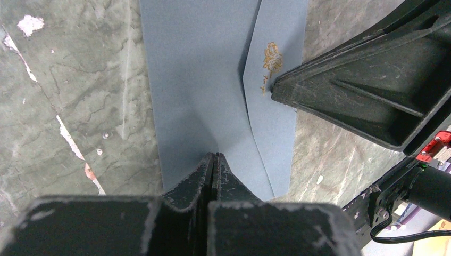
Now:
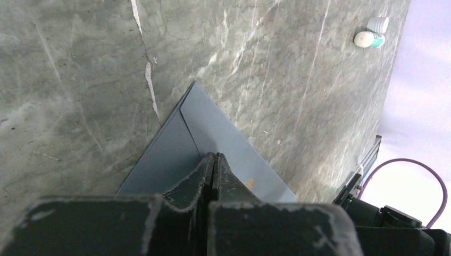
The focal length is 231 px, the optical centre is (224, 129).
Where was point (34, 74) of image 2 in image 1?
out of view
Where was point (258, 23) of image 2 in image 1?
out of view
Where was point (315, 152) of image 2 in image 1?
hidden
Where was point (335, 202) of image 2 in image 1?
[396, 171]
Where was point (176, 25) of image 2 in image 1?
out of view
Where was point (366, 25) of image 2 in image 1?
out of view
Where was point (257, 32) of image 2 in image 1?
out of view
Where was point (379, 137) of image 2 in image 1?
out of view
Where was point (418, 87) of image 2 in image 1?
out of view
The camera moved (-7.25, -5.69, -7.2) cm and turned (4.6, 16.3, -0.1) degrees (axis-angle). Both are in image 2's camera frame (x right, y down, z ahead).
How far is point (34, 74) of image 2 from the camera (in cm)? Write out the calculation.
In image 1: out of view, so can't triangulate
Depth by eye ≈ 7.9 cm
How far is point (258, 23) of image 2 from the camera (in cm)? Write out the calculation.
In image 1: out of view, so can't triangulate
Depth by eye ≈ 15.3 cm
